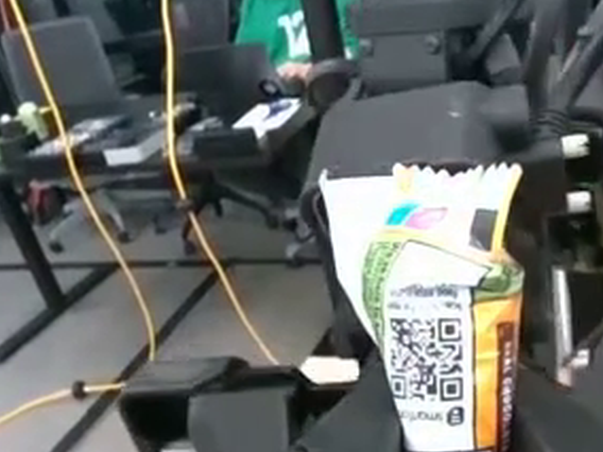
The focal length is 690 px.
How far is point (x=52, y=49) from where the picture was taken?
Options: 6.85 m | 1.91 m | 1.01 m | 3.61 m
3.61 m
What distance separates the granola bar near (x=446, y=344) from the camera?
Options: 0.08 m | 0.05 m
0.08 m
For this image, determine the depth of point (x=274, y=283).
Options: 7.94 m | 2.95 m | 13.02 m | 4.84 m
2.95 m
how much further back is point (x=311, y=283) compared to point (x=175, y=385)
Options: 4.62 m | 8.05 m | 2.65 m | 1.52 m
2.65 m
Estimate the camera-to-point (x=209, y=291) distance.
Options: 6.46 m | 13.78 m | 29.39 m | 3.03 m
3.03 m
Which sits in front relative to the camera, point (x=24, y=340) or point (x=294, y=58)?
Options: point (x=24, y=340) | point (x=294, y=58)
point (x=294, y=58)
